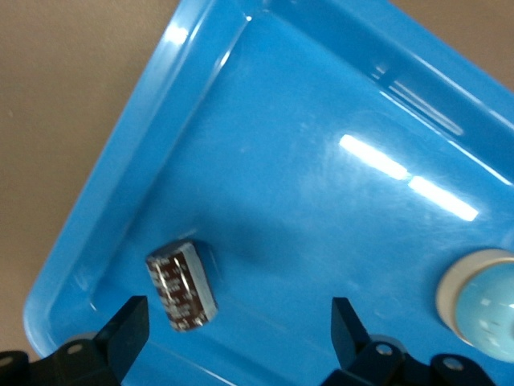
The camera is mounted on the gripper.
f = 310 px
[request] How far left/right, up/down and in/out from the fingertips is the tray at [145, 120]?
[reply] 45 millimetres left; 100 millimetres up; 4 millimetres back
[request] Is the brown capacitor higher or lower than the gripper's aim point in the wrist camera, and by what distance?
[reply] 12 millimetres up
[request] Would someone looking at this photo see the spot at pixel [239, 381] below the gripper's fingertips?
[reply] yes
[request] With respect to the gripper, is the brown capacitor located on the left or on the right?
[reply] left
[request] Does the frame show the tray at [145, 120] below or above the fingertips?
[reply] above
